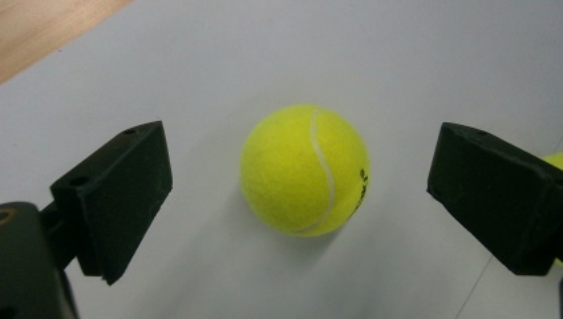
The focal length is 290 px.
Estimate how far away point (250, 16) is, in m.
0.217
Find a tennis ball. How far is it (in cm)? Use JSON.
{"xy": [303, 158], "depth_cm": 11.9}
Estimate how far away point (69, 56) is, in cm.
19.2
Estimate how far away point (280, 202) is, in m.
0.123
